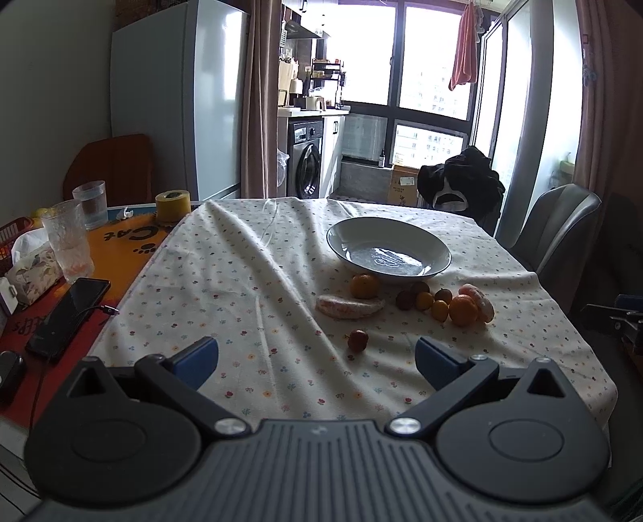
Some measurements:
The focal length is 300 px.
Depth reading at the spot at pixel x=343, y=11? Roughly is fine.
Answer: 221cm.
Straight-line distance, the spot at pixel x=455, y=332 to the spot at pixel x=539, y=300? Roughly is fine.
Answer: 23cm.
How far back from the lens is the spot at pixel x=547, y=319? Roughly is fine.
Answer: 37cm.
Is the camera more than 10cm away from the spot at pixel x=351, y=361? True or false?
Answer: True.
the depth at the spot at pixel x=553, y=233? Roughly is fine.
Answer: 99cm.
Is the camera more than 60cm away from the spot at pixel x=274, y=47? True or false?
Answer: True.
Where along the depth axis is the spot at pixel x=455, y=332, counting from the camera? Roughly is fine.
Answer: 35cm.
